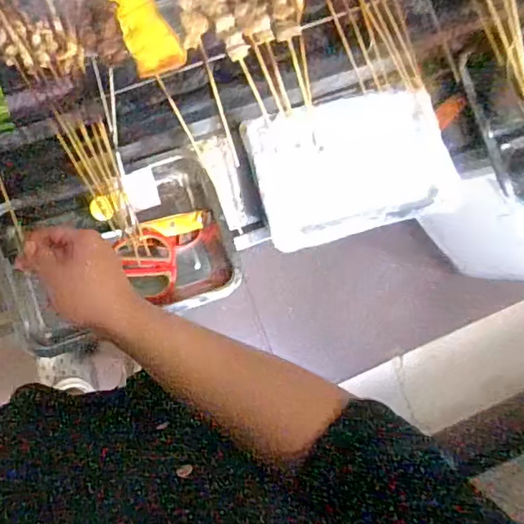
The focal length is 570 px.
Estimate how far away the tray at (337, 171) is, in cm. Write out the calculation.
Edges: (259, 190), (443, 139)
Physical size ≈ 28.2 cm
Apparent size = √((443 − 259)² + (190 − 139)²) = 191 px
Distance from the camera = focal length × physical size ÷ apparent size = 570 × 28.2 ÷ 191 = 84.2 cm
